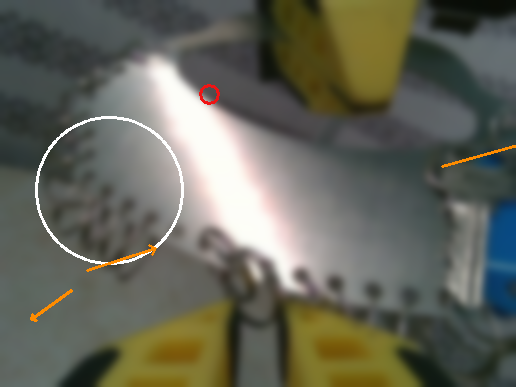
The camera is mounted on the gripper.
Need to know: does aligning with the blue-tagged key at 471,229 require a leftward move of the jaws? no
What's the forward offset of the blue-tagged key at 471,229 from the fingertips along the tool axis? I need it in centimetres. 0.5 cm
